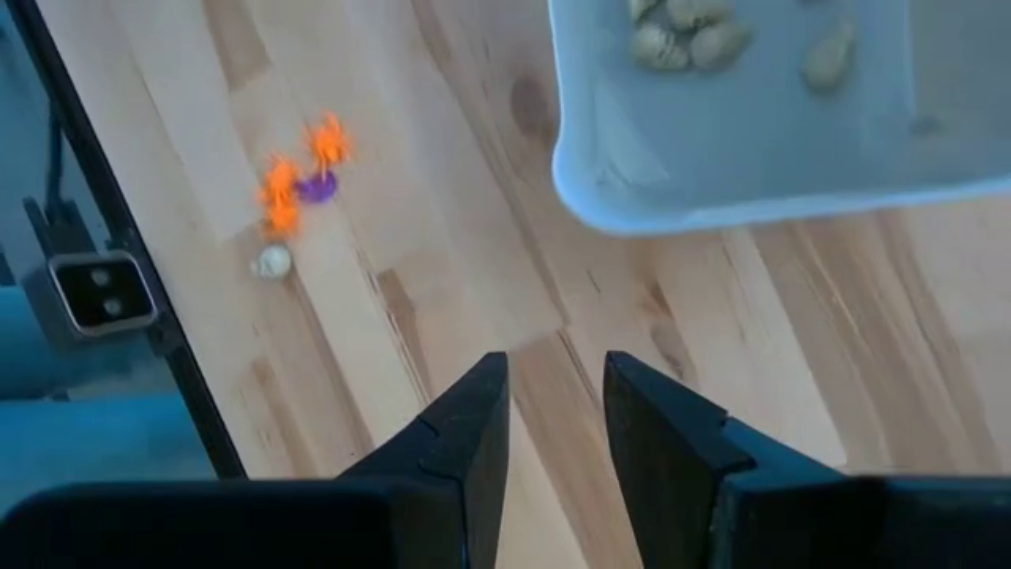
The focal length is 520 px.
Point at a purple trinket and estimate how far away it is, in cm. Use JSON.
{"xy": [318, 188], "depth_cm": 27.5}
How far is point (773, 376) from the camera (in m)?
0.226
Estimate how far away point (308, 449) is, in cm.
30.0
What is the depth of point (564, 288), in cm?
24.7
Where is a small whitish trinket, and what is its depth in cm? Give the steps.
Pixel: (657, 52)
Edges: (633, 37), (688, 64)
Apparent span = sqrt((688 - 633)^2 + (64 - 37)^2) = 61 px
Physical span: about 2.6 cm
Distance = focal length * physical span / apparent span = 520 * 2.6 / 61 = 22.2 cm
